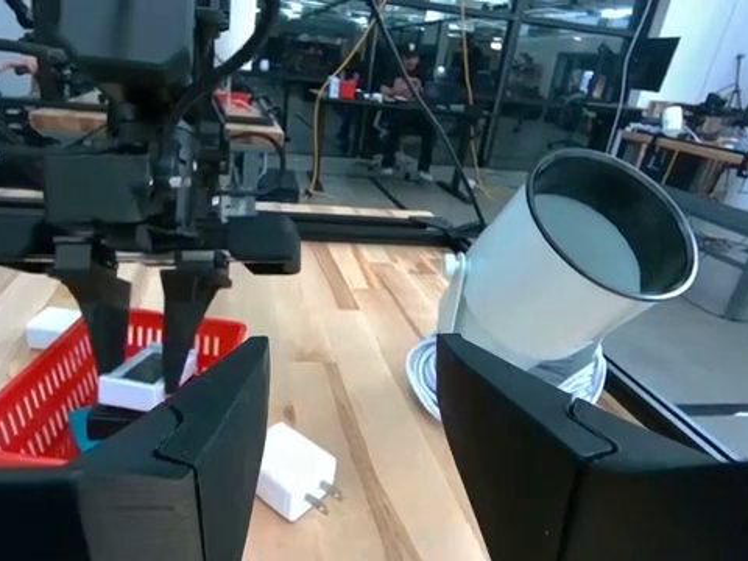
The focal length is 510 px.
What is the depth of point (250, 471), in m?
0.09
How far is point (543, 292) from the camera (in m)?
0.30
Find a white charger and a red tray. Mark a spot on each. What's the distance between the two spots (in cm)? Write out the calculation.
White charger: pixel (298, 465), depth ≈ 28.7 cm
Red tray: pixel (14, 435), depth ≈ 27.7 cm
Gap across the image ≈ 15.7 cm
Depth gap = 28.7 - 27.7 = 1.0 cm
Straight-line distance = √(gap across the image² + depth gap²) = √(15.7² + 1.0²) = 15.7 cm
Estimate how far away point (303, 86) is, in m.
4.06
